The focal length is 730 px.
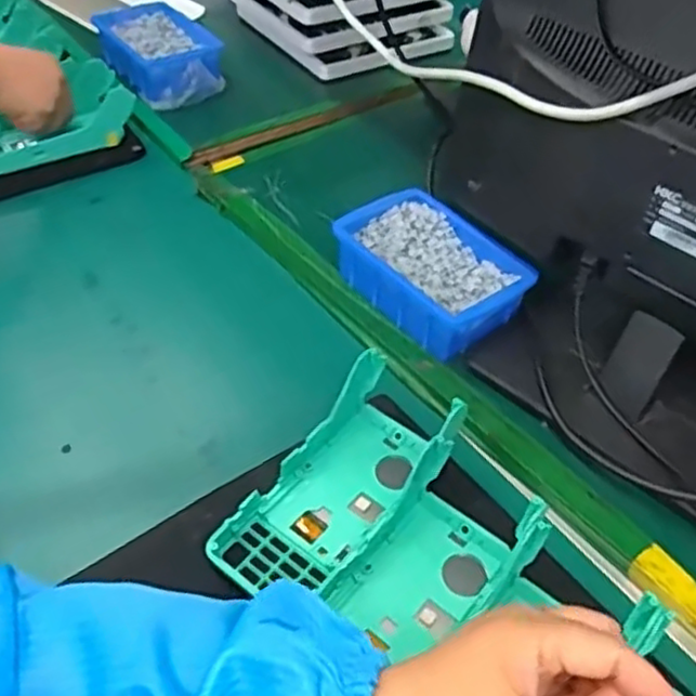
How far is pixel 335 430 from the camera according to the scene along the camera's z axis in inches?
20.48

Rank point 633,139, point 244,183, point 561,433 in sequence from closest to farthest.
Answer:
1. point 633,139
2. point 561,433
3. point 244,183

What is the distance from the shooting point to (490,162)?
54.5 centimetres

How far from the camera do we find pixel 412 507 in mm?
473

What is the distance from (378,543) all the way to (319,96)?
60.0cm

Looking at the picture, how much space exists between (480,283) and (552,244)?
0.224ft

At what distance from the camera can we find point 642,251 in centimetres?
47.5

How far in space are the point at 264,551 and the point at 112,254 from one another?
0.405 meters

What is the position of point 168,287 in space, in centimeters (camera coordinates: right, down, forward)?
(-19.1, -6.5, 79.3)

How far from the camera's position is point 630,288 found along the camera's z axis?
0.491 metres

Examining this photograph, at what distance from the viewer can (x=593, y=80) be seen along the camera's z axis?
0.465 metres

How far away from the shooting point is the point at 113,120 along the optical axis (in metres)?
0.762

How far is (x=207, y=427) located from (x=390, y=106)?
0.442 m

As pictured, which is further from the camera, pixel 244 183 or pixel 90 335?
pixel 90 335

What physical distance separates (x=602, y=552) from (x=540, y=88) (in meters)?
0.308

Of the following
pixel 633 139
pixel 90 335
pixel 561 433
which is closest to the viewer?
pixel 633 139

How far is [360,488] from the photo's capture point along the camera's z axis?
0.481 m

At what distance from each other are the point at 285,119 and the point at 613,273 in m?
0.461

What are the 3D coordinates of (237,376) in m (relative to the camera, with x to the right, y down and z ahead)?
(-0.131, 0.033, 0.887)

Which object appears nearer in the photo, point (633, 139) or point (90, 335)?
point (633, 139)

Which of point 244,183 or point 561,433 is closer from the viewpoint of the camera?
point 561,433

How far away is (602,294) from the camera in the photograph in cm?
51.1

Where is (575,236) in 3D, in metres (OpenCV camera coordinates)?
(0.161, -0.079, 0.510)
